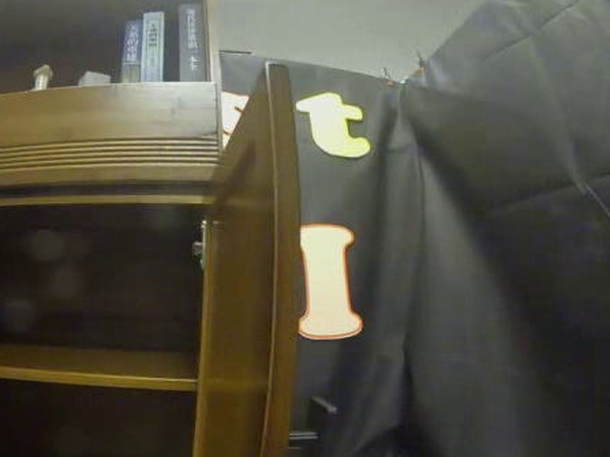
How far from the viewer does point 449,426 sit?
86.4 cm

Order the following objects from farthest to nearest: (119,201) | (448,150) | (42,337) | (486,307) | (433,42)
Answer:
(433,42)
(448,150)
(486,307)
(42,337)
(119,201)

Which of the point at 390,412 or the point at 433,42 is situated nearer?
the point at 390,412

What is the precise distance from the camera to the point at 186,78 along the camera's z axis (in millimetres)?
620

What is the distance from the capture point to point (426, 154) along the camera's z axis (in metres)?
1.21

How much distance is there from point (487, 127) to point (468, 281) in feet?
1.30

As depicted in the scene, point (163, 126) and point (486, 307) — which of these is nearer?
point (163, 126)

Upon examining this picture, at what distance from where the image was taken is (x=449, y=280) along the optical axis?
102.4 centimetres

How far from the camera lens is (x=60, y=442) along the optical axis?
0.64 m

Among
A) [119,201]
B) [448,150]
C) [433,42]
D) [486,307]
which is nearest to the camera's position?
[119,201]

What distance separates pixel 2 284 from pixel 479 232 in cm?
98.6

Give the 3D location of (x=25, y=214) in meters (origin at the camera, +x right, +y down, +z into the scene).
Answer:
(-0.336, -0.033, 0.459)

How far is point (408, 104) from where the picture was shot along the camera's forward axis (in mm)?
1319

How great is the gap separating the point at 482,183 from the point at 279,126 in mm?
890

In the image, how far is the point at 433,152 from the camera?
3.859 ft

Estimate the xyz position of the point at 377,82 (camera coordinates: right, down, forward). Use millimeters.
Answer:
(274, -543, 1377)

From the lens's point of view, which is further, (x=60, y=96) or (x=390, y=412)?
(x=390, y=412)

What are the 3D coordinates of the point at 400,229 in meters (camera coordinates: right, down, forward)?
(0.266, -0.005, 1.199)

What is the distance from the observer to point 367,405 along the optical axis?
1064 millimetres

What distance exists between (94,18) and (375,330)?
1.05 meters

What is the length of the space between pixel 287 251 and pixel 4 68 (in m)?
0.99

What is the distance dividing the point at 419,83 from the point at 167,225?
1018 mm

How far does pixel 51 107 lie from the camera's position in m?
0.43
